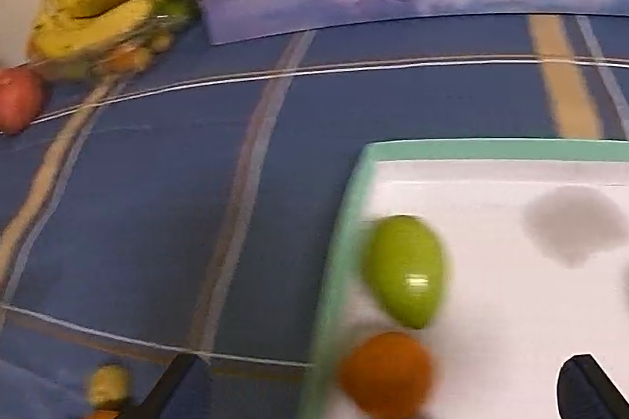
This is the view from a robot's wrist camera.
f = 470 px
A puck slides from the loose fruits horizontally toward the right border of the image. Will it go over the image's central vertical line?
Yes
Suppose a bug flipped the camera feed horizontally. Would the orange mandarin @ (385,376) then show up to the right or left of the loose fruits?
Left
